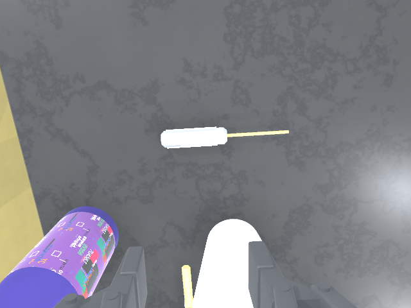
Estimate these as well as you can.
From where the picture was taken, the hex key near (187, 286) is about 0.380 m away.
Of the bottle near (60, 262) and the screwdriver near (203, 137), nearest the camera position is the bottle.
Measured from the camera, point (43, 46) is 0.327 m away.
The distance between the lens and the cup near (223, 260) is 0.277 m.
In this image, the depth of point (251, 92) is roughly 0.337 m.
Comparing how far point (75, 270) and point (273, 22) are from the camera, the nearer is point (75, 270).
